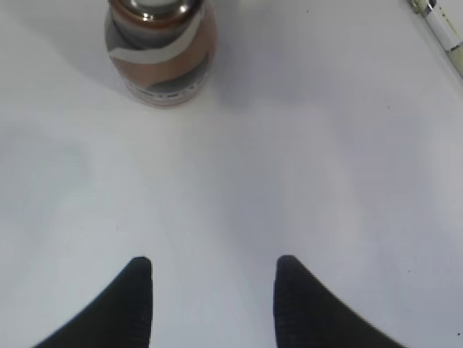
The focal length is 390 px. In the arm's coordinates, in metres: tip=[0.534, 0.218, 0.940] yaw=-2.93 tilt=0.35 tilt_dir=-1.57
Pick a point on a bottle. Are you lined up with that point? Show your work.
Bottle: at (160, 40)
Going straight down, the gripper lands at: (193, 217)
Error right in the image: about -0.019 m
Error up in the image: about 0.089 m
Image right, in the arm's axes = (cos(yaw), sin(yaw)) = (cos(-2.93), sin(-2.93)) = (-0.978, -0.210)
Image up, in the arm's axes = (-sin(yaw), cos(yaw)) = (0.210, -0.978)
Move = error right * image right + error up * image up = -0.019 * (-0.978, -0.210) + 0.089 * (0.210, -0.978) = (0.037, -0.083) m
Goal = tip + move = (0.534, 0.218) + (0.037, -0.083) = (0.571, 0.135) m
Length of the move = sqrt(0.037^2 + (-0.083)^2) = 0.091 m
Lined up (within 0.02 m)? 0.091 >= 0.02, so no
